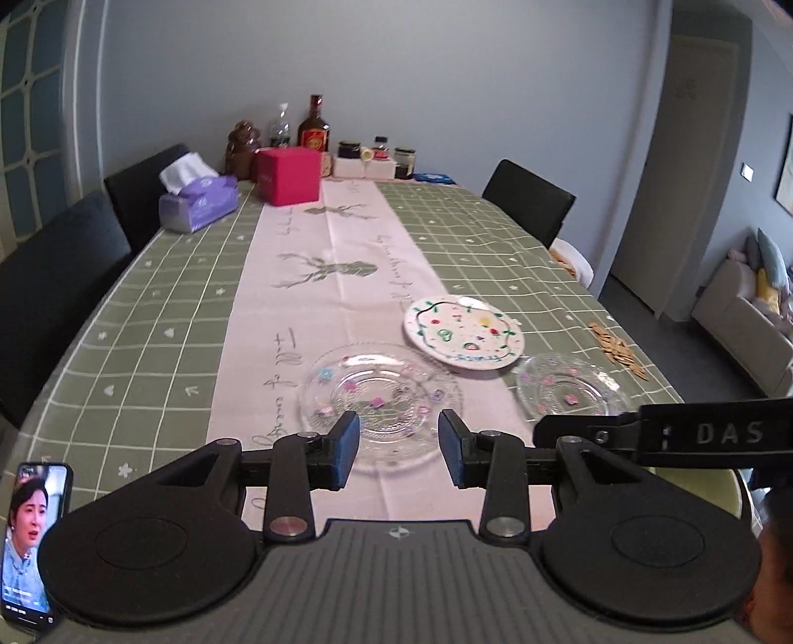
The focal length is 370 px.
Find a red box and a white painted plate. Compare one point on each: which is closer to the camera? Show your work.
Red box: at (290, 176), depth ≈ 75.3 cm
White painted plate: at (464, 332), depth ≈ 45.2 cm
Comparison: 45.2 < 75.3
Answer: white painted plate
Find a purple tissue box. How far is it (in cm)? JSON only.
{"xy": [198, 203], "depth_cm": 60.9}
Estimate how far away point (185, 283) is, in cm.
47.5
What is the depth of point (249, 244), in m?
0.599
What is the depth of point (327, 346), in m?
0.406
